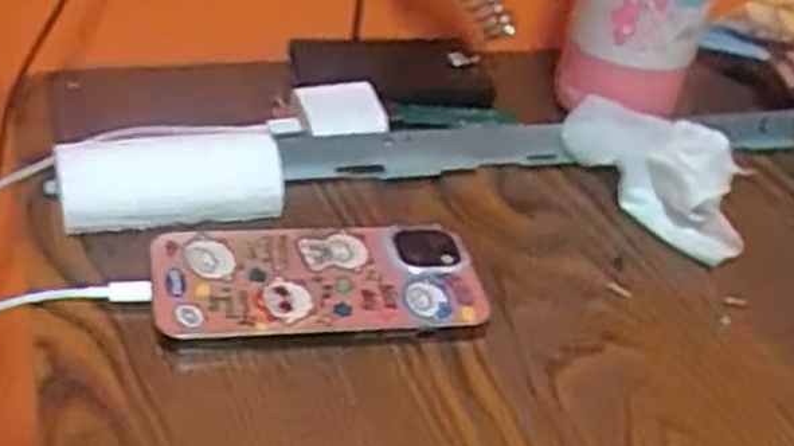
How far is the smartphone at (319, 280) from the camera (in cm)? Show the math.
Opposite edges: (152, 286), (478, 276)
Actual span parallel to the image plane ~ 14.2 cm
Span in the image = sqrt((478 - 152)**2 + (286 - 276)**2) = 326 px
Focal length ~ 960 px
Depth = focal length * actual span / span in the image = 960 * 14.2 / 326 = 41.8 cm
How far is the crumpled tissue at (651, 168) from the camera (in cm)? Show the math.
Opposite edges: (569, 113), (744, 245)
Actual span parallel to the image plane ~ 11.0 cm
Span in the image = sqrt((744 - 569)**2 + (245 - 113)**2) = 219 px
Depth = focal length * actual span / span in the image = 960 * 11.0 / 219 = 48.2 cm
